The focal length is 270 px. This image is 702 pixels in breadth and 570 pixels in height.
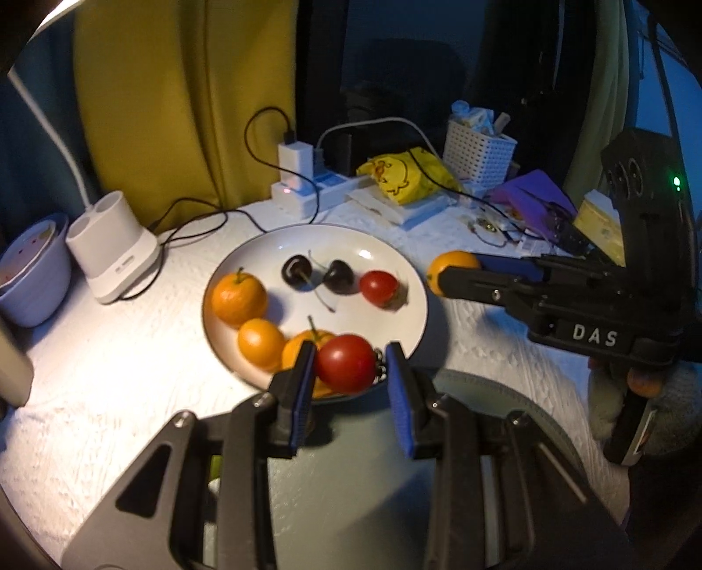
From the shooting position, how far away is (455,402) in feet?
0.245

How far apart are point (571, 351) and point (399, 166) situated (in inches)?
11.55

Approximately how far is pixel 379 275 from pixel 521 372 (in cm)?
15.4

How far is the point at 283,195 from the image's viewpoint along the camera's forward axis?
1.077 feet

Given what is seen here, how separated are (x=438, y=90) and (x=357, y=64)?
9.22 inches

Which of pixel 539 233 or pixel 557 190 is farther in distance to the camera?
pixel 557 190

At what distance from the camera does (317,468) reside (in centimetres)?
13.5

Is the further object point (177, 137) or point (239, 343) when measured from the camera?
point (177, 137)

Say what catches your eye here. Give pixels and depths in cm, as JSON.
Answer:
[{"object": "glossy red tomato", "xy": [346, 362], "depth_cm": 10.4}, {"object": "plate", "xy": [412, 276], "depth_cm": 22.6}, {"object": "cherries", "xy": [317, 272], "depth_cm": 24.8}]

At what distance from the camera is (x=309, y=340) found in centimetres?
11.6

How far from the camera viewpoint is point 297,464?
135 mm

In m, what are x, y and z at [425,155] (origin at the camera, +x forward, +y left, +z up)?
(0.356, -0.115, 0.190)

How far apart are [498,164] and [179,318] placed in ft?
1.628

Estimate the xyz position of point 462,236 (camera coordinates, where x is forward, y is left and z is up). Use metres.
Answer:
(0.322, -0.147, 0.060)

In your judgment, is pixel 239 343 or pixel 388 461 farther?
pixel 239 343

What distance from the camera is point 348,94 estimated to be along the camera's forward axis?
0.380 m

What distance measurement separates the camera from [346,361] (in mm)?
105

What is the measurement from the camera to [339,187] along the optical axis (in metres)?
0.340
